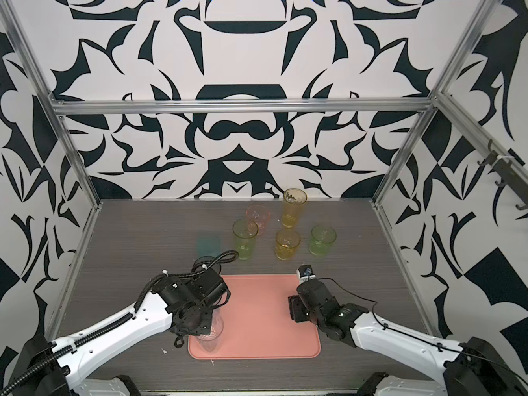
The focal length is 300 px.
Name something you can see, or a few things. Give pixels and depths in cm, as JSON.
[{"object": "tall amber glass", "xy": [292, 212], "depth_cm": 116.6}, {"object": "short amber glass", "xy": [285, 249], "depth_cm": 108.3}]
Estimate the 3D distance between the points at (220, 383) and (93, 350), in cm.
47.1
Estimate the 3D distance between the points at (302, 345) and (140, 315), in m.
0.547
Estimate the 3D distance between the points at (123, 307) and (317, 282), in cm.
42.3
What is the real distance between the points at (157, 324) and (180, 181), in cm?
80.1
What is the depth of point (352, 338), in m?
0.606
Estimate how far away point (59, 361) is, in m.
0.417
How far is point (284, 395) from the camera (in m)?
0.791
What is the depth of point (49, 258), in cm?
97.0
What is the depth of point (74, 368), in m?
0.412
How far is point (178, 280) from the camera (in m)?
0.584
